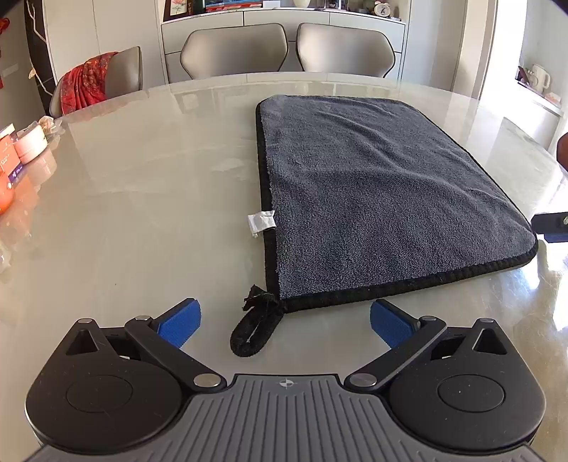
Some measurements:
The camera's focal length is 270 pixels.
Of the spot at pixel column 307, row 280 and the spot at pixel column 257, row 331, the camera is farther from the spot at pixel column 307, row 280.
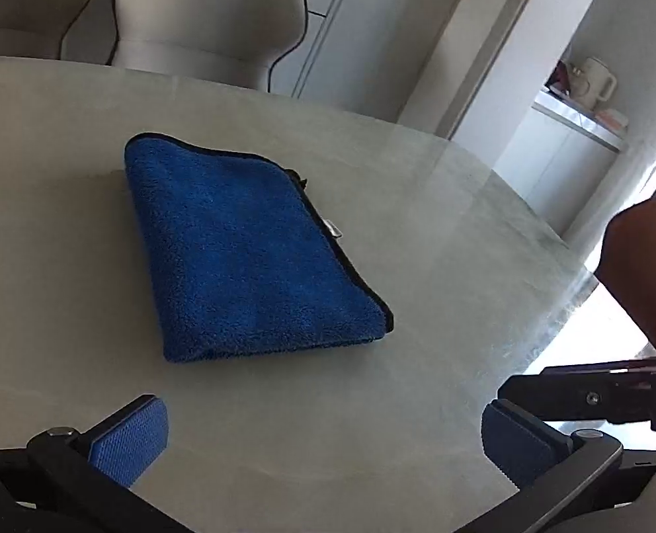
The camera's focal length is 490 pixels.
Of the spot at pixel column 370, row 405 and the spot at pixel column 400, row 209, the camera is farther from the spot at pixel column 400, row 209.
